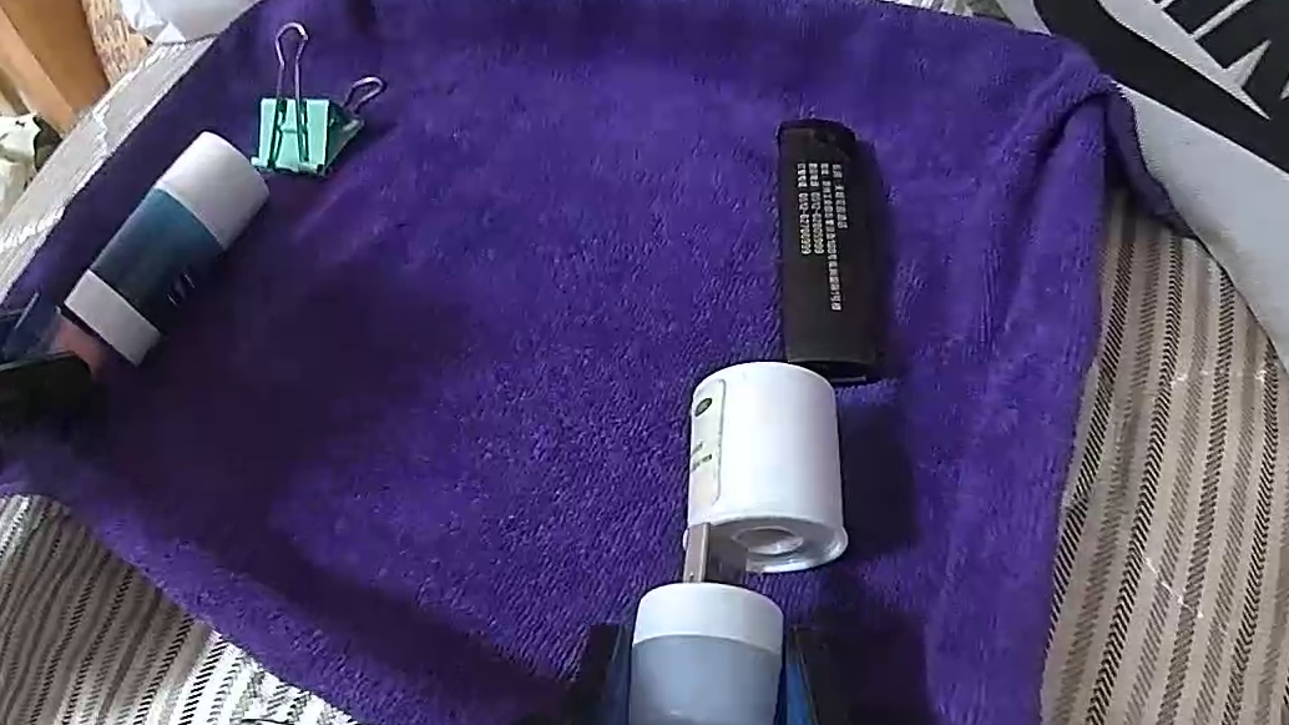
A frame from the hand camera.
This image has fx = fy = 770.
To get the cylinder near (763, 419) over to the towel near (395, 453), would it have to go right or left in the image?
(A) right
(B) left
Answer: (B)
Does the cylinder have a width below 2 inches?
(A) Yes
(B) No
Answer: (A)
